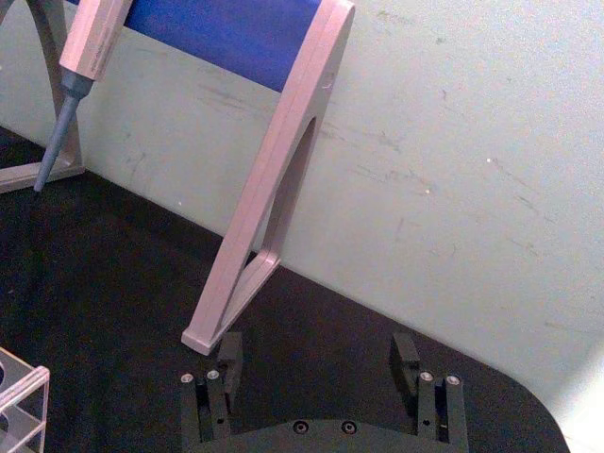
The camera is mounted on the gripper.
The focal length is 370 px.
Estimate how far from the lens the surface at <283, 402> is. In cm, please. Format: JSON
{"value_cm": 28.6}
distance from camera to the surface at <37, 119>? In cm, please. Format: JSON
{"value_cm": 49.3}
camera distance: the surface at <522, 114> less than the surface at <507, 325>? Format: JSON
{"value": true}
